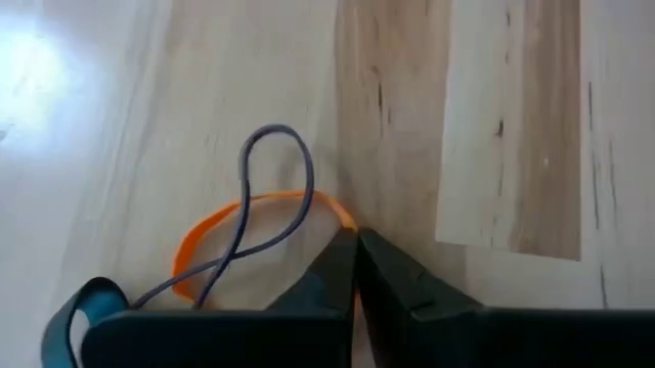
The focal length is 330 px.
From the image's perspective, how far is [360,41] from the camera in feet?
0.375

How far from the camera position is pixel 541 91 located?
104 millimetres

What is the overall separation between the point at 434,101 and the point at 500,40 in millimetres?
31

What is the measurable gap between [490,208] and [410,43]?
0.060 m

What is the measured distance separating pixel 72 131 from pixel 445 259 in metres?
0.139

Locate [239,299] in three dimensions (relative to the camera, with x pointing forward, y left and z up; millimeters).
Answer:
(105, 28, -36)

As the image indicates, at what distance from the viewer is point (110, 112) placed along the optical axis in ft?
0.397

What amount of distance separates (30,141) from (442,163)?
149 millimetres

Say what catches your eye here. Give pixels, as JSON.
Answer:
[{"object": "blue band", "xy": [83, 308]}, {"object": "thin grey band", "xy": [277, 174]}, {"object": "orange rubber band", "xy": [212, 220]}]

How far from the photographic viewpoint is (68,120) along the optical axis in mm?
122

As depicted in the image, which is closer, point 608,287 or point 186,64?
point 608,287

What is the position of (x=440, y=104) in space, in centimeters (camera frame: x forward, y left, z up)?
(10.7, -3.6, 2.7)

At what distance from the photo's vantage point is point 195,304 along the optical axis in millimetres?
105

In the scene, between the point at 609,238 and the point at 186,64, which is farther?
the point at 186,64

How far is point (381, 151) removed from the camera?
10.7 cm

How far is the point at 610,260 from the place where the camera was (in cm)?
9.4

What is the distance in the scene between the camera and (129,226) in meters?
0.113
